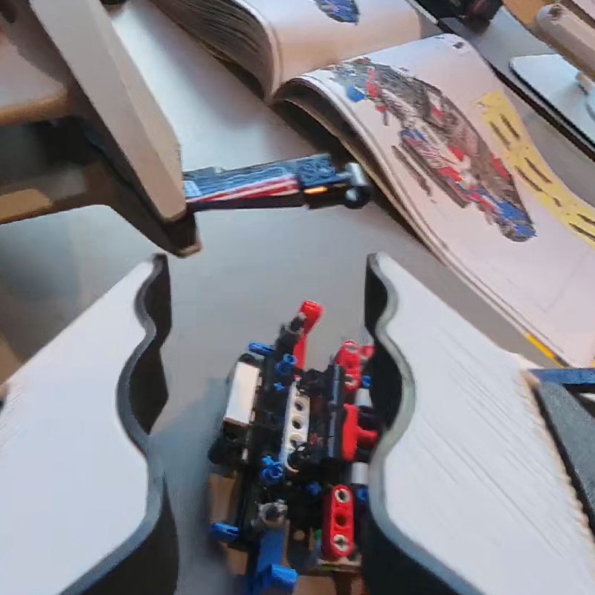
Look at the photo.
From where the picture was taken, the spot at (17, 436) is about 3 in away.
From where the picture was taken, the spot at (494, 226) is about 16 in away.
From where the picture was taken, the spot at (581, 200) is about 19 in away.
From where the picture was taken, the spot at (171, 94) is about 14 in away.
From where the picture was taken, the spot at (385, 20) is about 18 in away.
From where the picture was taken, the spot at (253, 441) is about 8 in away.
